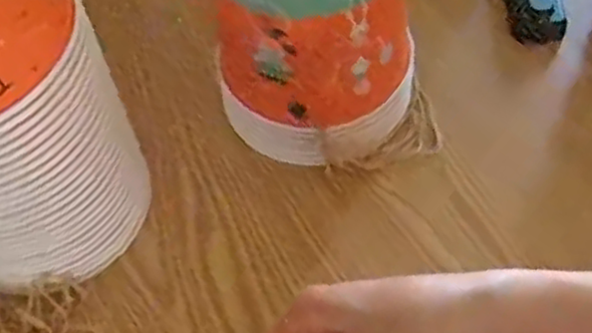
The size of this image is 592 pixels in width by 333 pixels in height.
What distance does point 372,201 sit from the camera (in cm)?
59.2

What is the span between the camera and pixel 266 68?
542mm

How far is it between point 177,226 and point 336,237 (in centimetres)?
12.4

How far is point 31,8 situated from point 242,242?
0.781 ft

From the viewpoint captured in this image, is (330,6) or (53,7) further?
(330,6)

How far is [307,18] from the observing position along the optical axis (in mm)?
495

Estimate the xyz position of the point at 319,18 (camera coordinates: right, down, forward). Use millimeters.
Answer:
(17, -100, 496)

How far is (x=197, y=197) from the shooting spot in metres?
0.58

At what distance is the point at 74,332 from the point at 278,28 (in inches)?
10.32

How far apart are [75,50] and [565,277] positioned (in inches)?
12.52

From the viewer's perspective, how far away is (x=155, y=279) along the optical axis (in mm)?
555

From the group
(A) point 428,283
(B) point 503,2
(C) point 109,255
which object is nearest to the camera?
(A) point 428,283

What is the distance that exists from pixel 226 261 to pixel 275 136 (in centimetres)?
12.4

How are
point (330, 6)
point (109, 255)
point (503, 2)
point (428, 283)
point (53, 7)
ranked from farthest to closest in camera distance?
point (503, 2), point (109, 255), point (330, 6), point (53, 7), point (428, 283)

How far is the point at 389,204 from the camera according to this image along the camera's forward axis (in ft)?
1.95

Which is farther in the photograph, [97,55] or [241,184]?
[241,184]

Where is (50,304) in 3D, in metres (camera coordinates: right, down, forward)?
(-0.178, 0.101, 0.537)

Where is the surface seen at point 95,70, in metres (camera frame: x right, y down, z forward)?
(-0.133, -0.064, 0.494)

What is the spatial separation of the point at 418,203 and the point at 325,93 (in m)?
0.13

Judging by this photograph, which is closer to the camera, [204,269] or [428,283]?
[428,283]

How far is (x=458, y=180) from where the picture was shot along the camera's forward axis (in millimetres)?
609

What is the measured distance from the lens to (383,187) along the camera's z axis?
594 millimetres

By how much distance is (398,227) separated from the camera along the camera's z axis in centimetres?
58.9
